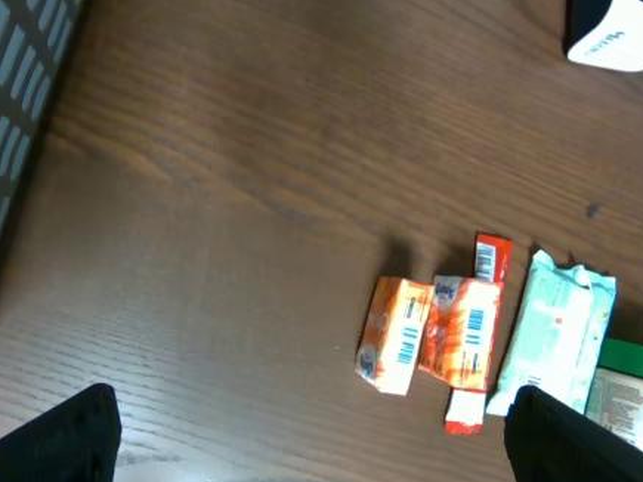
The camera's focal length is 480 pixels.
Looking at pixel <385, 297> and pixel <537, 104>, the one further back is pixel <537, 104>.
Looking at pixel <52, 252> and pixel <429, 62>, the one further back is pixel <429, 62>.
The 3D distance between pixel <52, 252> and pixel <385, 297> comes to 23 cm.
